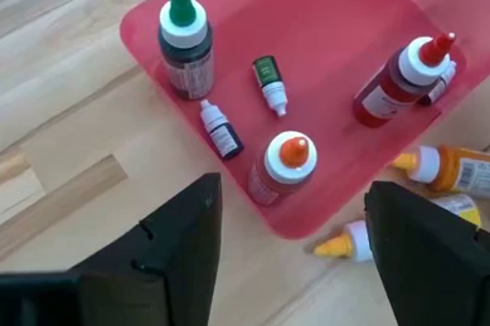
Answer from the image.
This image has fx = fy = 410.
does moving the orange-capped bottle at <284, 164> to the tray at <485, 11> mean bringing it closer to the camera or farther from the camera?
Farther
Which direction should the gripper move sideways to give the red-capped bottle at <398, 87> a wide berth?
Left
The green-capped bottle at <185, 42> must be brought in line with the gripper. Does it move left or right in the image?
Right
